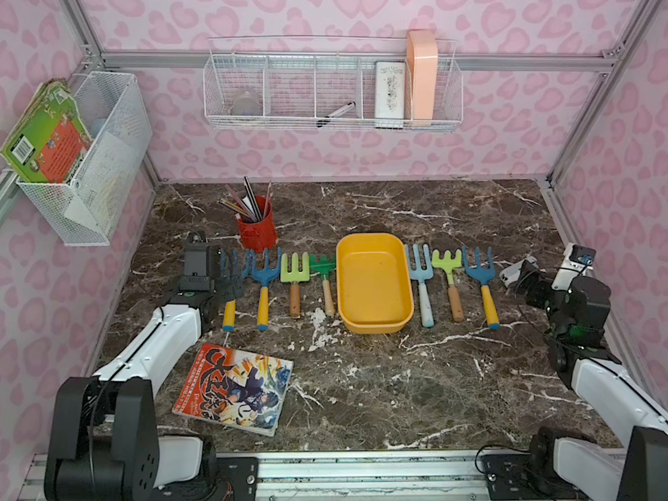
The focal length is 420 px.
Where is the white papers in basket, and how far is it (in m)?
(95, 202), 0.837 m
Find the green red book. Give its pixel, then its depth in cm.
(48, 140), 73.7 cm
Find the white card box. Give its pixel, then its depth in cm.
(389, 77), 93.5 cm
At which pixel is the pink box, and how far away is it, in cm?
(422, 46), 83.5 cm
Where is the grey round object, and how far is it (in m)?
(245, 104), 0.990 m
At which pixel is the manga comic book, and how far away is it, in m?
(234, 387), 0.846 m
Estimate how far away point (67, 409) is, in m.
0.43
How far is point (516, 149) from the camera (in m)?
1.20
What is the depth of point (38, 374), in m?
0.80
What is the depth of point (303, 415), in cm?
82.5
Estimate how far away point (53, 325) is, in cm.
84.4
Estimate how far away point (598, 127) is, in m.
1.08
